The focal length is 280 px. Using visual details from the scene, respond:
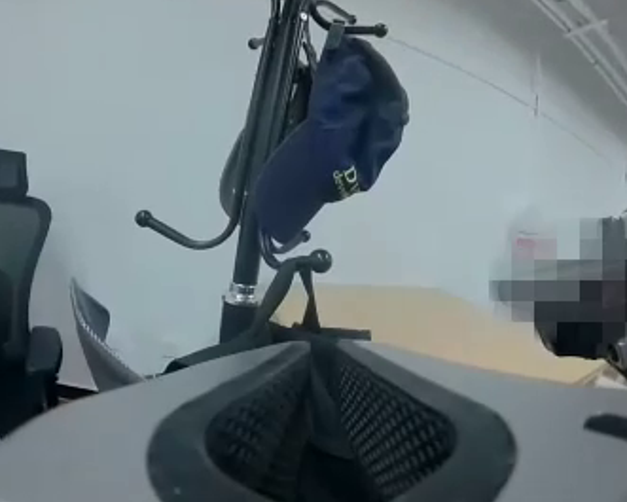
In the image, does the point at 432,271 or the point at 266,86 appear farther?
the point at 432,271

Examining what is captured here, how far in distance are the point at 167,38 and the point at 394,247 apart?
5.016 feet

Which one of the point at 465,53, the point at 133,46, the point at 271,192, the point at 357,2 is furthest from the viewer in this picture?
the point at 465,53

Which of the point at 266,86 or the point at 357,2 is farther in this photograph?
the point at 357,2

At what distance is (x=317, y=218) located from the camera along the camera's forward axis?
1338mm

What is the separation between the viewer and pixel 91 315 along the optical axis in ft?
2.307

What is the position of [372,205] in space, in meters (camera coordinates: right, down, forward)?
(0.298, -0.225, 1.412)

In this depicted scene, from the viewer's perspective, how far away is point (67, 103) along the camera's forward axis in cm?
90.8

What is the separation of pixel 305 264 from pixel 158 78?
1.266m

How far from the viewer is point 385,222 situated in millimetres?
1451

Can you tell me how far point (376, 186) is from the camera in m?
1.399

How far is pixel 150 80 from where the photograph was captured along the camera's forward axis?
1.003 meters

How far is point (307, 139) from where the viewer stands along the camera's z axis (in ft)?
0.955

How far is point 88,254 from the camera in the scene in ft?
3.505

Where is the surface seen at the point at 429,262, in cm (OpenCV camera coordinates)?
(65.3, 7.8, 157.3)

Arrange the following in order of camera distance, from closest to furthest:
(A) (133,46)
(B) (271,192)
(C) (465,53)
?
(B) (271,192) → (A) (133,46) → (C) (465,53)

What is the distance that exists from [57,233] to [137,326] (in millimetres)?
541

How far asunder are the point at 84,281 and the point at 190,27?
1256 mm

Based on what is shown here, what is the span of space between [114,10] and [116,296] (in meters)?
1.336

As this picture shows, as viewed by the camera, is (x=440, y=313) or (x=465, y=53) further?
(x=465, y=53)

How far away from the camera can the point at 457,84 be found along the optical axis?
1455 millimetres

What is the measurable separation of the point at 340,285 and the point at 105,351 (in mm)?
1074

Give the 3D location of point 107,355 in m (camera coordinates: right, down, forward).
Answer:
(-0.414, 0.228, 0.510)
